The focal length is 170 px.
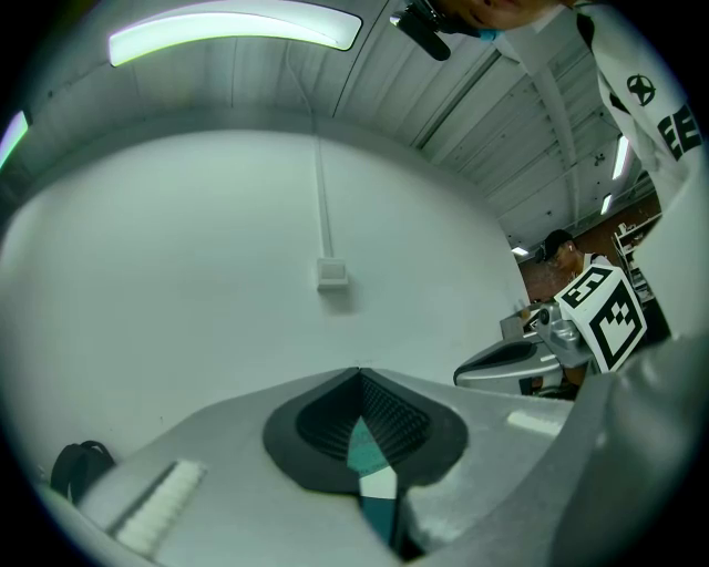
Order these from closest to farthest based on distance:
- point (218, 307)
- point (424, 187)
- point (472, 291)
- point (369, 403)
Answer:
point (369, 403)
point (218, 307)
point (472, 291)
point (424, 187)

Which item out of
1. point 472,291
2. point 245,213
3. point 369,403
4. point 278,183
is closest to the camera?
point 369,403

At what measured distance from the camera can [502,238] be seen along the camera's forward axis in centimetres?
134.5

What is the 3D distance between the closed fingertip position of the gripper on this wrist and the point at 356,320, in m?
0.38

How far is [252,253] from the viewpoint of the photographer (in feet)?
1.40

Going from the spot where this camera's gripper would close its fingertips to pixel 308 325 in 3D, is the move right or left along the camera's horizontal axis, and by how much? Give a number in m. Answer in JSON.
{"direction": "left", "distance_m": 0.136}

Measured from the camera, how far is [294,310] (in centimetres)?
42.6

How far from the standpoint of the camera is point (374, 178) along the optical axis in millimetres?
755

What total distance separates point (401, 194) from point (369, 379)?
2.990 feet

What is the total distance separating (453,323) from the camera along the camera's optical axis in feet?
2.13

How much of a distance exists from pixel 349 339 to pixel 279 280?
0.25 meters

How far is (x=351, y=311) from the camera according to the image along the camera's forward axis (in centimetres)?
48.9

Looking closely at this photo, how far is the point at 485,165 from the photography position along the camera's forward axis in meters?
1.34

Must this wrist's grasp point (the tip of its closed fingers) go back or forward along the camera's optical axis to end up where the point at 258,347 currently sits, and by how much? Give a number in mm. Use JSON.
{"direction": "forward", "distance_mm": 253}

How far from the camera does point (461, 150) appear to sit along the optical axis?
3.905 feet

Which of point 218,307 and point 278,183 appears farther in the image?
point 278,183

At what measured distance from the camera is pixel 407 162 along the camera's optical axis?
0.98m

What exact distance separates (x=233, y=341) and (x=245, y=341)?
31 millimetres

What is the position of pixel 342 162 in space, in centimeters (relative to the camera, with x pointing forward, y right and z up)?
(70.9, -6.8, 60.4)

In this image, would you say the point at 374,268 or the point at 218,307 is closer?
the point at 218,307

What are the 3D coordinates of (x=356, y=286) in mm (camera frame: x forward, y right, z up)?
(522, -2, -3)

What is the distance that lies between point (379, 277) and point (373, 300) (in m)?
0.09

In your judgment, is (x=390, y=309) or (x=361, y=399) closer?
(x=361, y=399)

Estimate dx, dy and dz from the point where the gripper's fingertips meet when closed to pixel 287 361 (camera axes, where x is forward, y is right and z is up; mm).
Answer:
(269, -181, -137)

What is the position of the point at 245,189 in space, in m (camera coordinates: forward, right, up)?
(0.471, -0.386, 0.332)

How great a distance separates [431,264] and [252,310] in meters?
0.70

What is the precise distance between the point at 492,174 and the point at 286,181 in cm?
226.9
